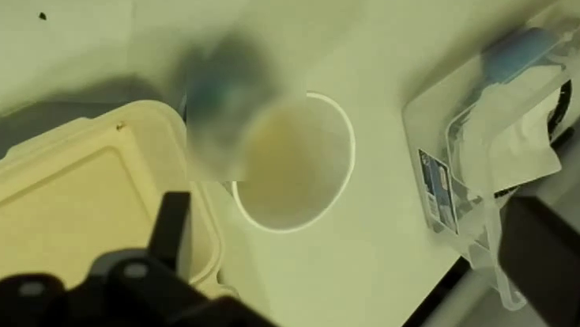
Is the camera more than 1000 millimetres away from point (211, 192)? Yes or no?
Answer: No
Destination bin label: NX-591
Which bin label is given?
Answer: NX-591
Range to the point at pixel (319, 202)? Answer in mm.
Answer: 372 millimetres
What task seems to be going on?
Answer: Possibly picking up or sorting items
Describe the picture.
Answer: A gripper's dark jaws frame a pale surface with a cream-yellow tray, a round white-rimmed object partly hidden by a blur, and a clear plastic container.
Guess how far point (251, 312) is from the lens. Answer in mm.
Answer: 95 millimetres
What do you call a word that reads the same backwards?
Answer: A palindrome
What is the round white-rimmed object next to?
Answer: It is between a pale yellow tray on the left and a clear plastic container on the right.
